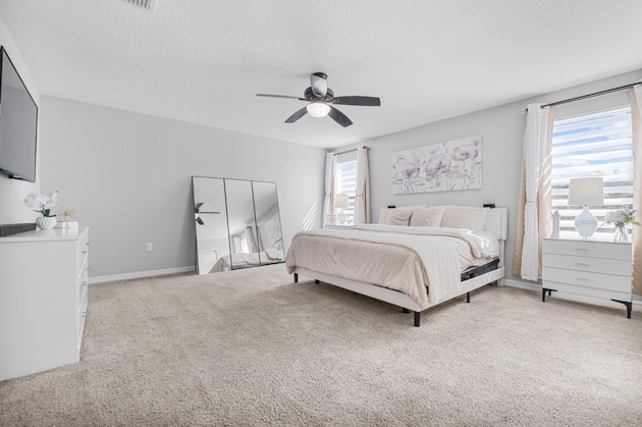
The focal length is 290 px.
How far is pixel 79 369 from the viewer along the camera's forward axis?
1.71 metres

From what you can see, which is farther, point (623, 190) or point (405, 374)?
point (623, 190)

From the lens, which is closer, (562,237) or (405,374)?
(405,374)

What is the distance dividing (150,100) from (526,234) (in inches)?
196

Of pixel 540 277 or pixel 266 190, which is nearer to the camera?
pixel 540 277

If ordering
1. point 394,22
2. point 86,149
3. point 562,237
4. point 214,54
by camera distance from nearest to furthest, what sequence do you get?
point 394,22, point 214,54, point 562,237, point 86,149

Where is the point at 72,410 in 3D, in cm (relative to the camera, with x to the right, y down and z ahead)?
(-118, 94, 136)

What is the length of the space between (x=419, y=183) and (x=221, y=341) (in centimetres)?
380

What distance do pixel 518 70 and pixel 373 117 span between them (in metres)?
1.86

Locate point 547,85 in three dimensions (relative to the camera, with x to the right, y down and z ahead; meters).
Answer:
(2.56, -1.45, 3.26)

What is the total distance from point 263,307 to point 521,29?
3.23m

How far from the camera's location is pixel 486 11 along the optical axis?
2055mm

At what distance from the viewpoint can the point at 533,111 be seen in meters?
3.49

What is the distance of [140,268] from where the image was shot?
4.15 m

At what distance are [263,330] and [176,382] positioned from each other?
2.53 feet

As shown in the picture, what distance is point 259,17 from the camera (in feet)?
6.98

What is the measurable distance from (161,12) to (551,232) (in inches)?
171

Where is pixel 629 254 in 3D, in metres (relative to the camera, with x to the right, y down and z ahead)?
(2.77, 0.37, 2.60)

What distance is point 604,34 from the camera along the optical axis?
231cm

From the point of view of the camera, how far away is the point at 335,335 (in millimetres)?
2199

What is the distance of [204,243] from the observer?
14.8 feet

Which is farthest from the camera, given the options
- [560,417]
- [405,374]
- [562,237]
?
[562,237]

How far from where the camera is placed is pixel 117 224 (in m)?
3.98
